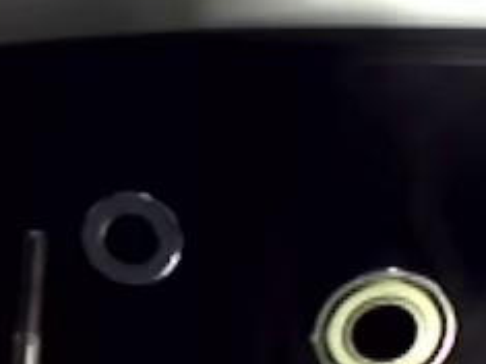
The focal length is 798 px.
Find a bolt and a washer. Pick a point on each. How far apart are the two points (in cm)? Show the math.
Bolt: pixel (29, 321), depth ≈ 18.5 cm
Washer: pixel (96, 240), depth ≈ 18.3 cm
Gap in the image plane ≈ 2.6 cm
Depth gap = 18.5 - 18.3 = 0.2 cm
Straight-line distance = √(gap in the image plane² + depth gap²) = √(2.6² + 0.2²) = 2.6 cm
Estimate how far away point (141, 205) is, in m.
0.180
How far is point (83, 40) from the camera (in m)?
0.169
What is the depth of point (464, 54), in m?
0.160
